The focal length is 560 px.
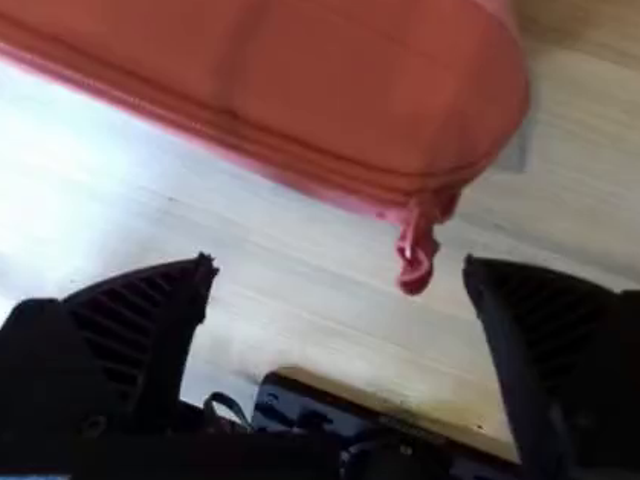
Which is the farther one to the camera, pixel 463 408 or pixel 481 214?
pixel 463 408

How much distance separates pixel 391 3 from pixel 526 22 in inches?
2.77

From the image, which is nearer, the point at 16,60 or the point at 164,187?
the point at 16,60

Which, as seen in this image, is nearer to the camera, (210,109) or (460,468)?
(210,109)

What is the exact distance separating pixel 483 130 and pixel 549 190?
90mm

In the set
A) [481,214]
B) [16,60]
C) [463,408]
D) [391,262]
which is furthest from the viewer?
[463,408]

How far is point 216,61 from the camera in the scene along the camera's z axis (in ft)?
0.539

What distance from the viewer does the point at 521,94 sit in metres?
0.183

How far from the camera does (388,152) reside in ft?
0.556

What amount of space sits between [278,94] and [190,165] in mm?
139

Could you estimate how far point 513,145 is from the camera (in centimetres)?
24.2

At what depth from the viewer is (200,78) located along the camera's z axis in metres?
0.163

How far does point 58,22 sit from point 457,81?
4.69 inches

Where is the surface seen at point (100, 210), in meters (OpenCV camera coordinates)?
(-0.128, -0.017, 0.328)

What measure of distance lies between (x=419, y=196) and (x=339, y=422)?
234 mm

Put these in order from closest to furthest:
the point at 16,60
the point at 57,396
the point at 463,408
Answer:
the point at 57,396 < the point at 16,60 < the point at 463,408

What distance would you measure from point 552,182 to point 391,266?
9.1 cm

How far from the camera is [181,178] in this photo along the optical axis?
30.0 cm

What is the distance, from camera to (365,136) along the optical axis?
0.169 meters

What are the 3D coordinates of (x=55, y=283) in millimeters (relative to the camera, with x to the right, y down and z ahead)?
(-176, 29, 378)

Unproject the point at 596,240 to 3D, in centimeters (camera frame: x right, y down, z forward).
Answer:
(12.8, 0.0, 25.7)

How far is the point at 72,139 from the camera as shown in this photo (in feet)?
0.998

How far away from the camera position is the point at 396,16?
6.79 inches
